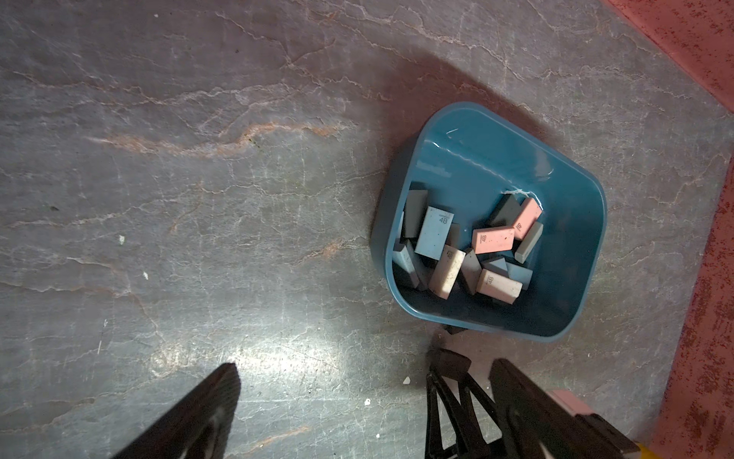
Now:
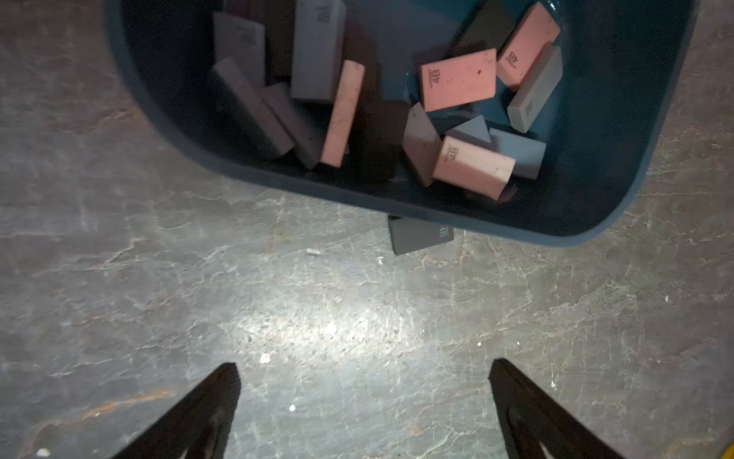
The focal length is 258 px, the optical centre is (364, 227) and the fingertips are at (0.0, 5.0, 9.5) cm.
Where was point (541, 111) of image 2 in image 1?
[531, 252]
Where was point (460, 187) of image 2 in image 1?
[490, 297]
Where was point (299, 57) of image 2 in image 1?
[424, 234]
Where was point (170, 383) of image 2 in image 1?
[309, 421]
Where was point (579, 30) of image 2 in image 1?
[551, 211]
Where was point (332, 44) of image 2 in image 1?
[445, 234]
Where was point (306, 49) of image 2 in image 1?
[430, 232]
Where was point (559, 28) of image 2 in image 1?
[541, 210]
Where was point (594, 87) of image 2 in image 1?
[557, 238]
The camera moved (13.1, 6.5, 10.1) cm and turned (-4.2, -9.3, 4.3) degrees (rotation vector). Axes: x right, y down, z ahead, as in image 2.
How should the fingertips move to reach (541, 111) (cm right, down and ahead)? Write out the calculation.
Same point in image 1: (531, 252)
Lens distortion: small, but non-square pixels can throw off triangulation
Depth by eye ~ 18.4 cm
Right of the camera ~ 12.7 cm
Down from the camera ~ -7.8 cm
Offset = (right, down, depth) - fingertips = (12.7, -7.8, 18.4) - (0.0, 5.0, 9.5) = (12.7, -12.8, 8.9) cm
Is that point where the fingertips would close? no
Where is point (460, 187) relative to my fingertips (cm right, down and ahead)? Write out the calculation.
Same point in image 1: (490, 297)
Lens distortion: small
Without the rotation = (490, 297) rotated by (4.2, 9.3, -4.3) degrees = (549, 271)
Parallax in x = 549 - 460 = 89 px
Pixels from centre = 549 - 364 = 185 px
Depth = (focal length * move right - pixels from centre * move ahead) / parallax = (258 * 13.1 - 185 * 10.1) / 89 = (3379.8 - 1868.5) / 89 = 1511.3 / 89 = 17.0 cm
Right of the camera = (x - centre x) * depth / focal length = (460 - 364) * 17.0 / 258 = 6.3 cm
Down from the camera = (y - centre y) * depth / focal length = (187 - 227) * 17.0 / 258 = -2.6 cm
Offset = (right, down, depth) - fingertips = (6.3, -2.6, 17.0) - (0.0, 5.0, 9.5) = (6.3, -7.6, 7.5) cm
Is that point where the fingertips would close? no
